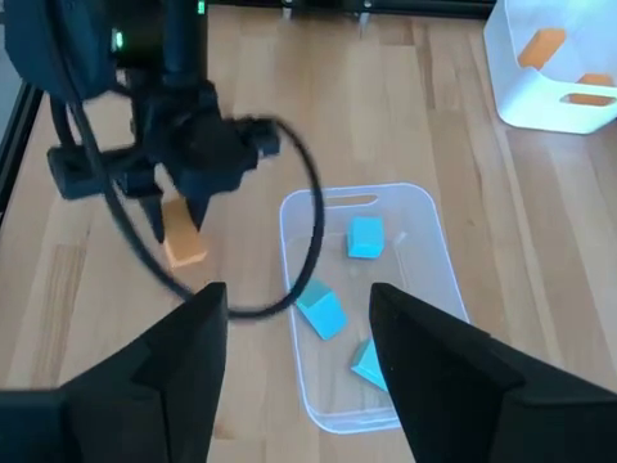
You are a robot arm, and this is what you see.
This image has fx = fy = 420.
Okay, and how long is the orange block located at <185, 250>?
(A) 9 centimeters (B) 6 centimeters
(B)
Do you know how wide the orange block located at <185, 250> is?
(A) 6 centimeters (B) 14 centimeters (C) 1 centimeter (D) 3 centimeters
(D)
